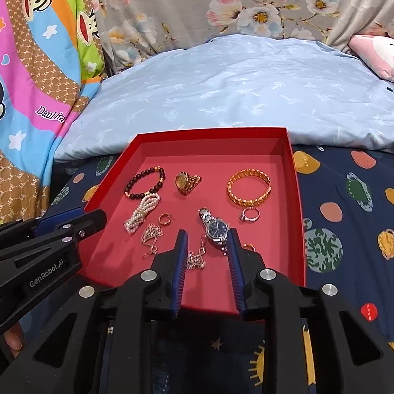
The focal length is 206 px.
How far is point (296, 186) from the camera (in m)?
0.189
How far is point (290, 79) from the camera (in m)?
0.455
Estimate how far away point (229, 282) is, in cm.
18.2
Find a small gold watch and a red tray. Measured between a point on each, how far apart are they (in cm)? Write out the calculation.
Small gold watch: pixel (186, 180), depth ≈ 26.0 cm
Red tray: pixel (300, 215), depth ≈ 16.7 cm
Gap in the image plane ≈ 11.3 cm
Depth gap = 26.0 − 16.7 = 9.3 cm
Distance = √(gap in the image plane² + depth gap²) = √(11.3² + 9.3²) = 14.6 cm
